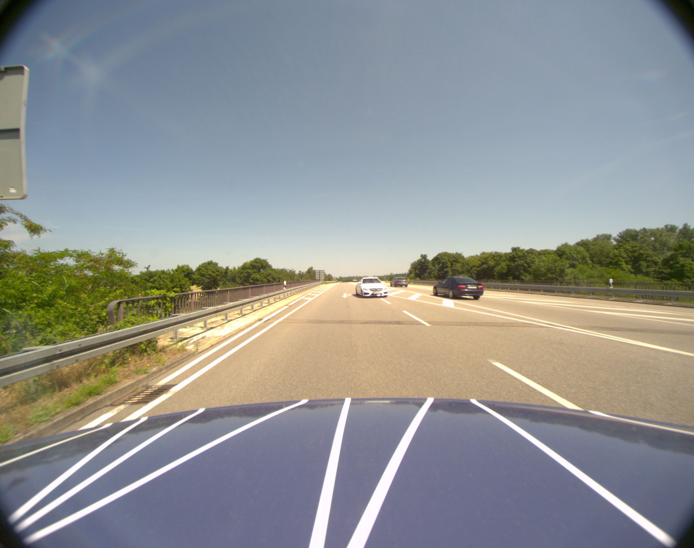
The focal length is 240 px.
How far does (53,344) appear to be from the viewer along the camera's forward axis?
18.6 feet

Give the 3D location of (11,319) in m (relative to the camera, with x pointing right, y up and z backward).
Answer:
(-7.58, -0.96, -5.48)

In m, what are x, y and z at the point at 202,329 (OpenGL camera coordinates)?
(-4.54, -1.65, -7.57)

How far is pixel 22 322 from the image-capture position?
545cm

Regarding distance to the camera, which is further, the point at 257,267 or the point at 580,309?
the point at 257,267

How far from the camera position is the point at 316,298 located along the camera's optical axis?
18.7m

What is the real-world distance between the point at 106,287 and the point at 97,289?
1.36m

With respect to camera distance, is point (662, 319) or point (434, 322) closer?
point (434, 322)

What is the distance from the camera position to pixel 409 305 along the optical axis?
42.8 ft

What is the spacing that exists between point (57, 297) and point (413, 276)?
7538 cm

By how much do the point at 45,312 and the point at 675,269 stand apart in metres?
87.3

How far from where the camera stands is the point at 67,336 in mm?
5808

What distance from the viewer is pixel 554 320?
837 cm

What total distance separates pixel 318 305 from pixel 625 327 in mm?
12294

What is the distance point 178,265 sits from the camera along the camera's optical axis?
63.2 meters

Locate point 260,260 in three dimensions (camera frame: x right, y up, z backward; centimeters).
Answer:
(-2340, 423, -6502)

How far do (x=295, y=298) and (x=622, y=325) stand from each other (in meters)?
16.5

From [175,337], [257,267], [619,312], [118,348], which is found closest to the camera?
[118,348]

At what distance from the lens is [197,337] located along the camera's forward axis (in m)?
6.75

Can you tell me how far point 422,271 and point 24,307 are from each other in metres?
71.7

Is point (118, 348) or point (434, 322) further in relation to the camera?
point (434, 322)

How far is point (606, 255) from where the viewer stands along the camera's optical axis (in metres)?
54.5

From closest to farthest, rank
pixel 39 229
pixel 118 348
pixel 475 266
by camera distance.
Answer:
pixel 118 348
pixel 39 229
pixel 475 266
